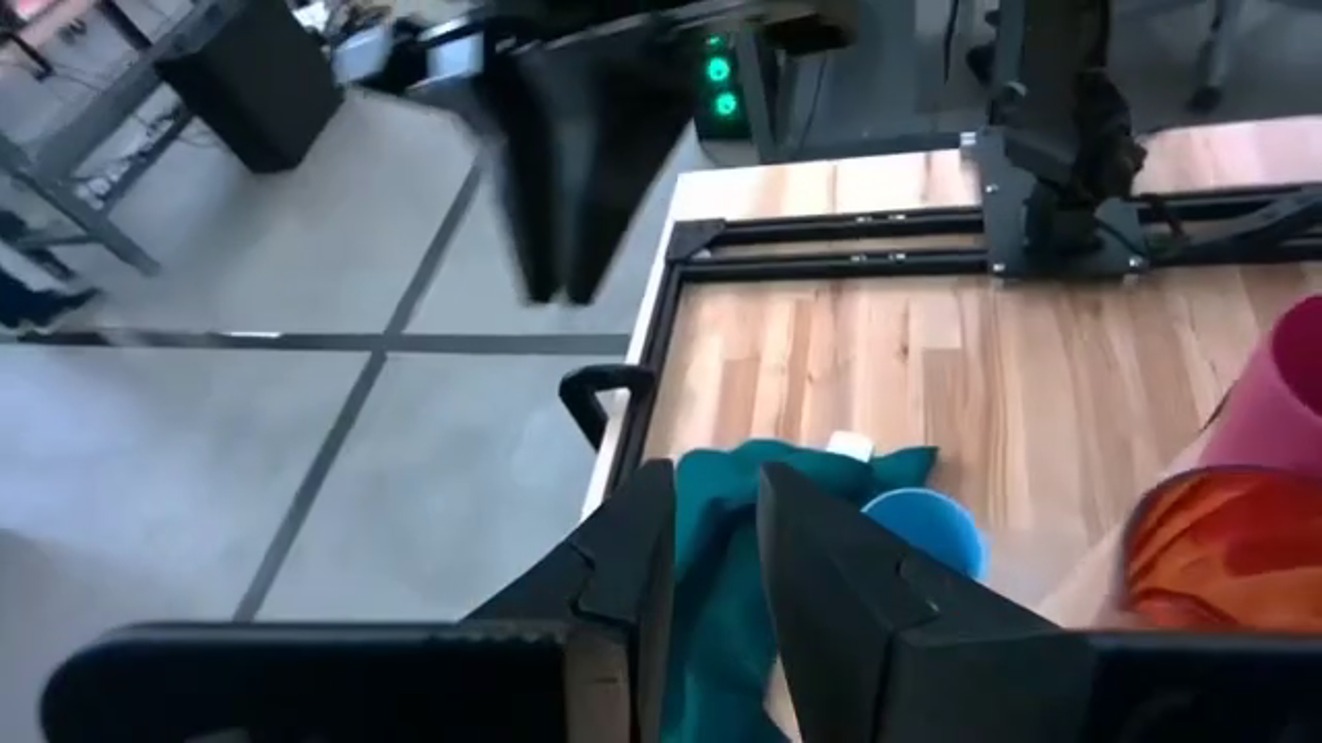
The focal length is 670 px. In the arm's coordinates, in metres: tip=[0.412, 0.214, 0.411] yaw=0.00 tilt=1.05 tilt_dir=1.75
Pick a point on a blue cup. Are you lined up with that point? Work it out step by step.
Blue cup: at (916, 512)
Spot straight below the gripper: below the image
Offset right in the image: about 0.056 m
Offset up in the image: about 0.148 m
Image right, in the arm's axes = (cos(yaw), sin(yaw)) = (cos(0.00), sin(0.00)) = (1.000, 0.000)
Image up, in the arm's axes = (-sin(yaw), cos(yaw)) = (0.000, 1.000)
Move = offset right * image right + offset up * image up = 0.056 * (1.000, 0.000) + 0.148 * (0.000, 1.000) = (0.056, 0.148) m
New position = tip + move = (0.412, 0.214) + (0.056, 0.148) = (0.468, 0.362) m
Distance to move = sqrt(0.056^2 + 0.148^2) = 0.158 m
Lined up (within 0.02 m)? 0.158 >= 0.02, so no
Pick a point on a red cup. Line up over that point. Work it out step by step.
Red cup: at (1269, 422)
Spot straight below the gripper: below the image
Offset right in the image: about 0.172 m
Offset up in the image: about 0.087 m
Image right, in the arm's axes = (cos(yaw), sin(yaw)) = (cos(0.00), sin(0.00)) = (1.000, 0.000)
Image up, in the arm's axes = (-sin(yaw), cos(yaw)) = (0.000, 1.000)
Move = offset right * image right + offset up * image up = 0.172 * (1.000, 0.000) + 0.087 * (0.000, 1.000) = (0.172, 0.087) m
New position = tip + move = (0.412, 0.214) + (0.172, 0.087) = (0.584, 0.301) m
Distance to move = sqrt(0.172^2 + 0.087^2) = 0.193 m
Already lined up (within 0.02 m)? 0.193 >= 0.02, so no
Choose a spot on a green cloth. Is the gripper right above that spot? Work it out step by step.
Green cloth: at (724, 638)
Spot straight below the gripper: below the image
Offset right in the image: about -0.084 m
Offset up in the image: about 0.095 m
Image right, in the arm's axes = (cos(yaw), sin(yaw)) = (cos(0.00), sin(0.00)) = (1.000, 0.000)
Image up, in the arm's axes = (-sin(yaw), cos(yaw)) = (0.000, 1.000)
Move = offset right * image right + offset up * image up = -0.084 * (1.000, 0.000) + 0.095 * (0.000, 1.000) = (-0.084, 0.095) m
New position = tip + move = (0.412, 0.214) + (-0.084, 0.095) = (0.328, 0.309) m
Distance to move = sqrt((-0.084)^2 + 0.095^2) = 0.127 m
Lined up (within 0.02 m)? 0.127 >= 0.02, so no
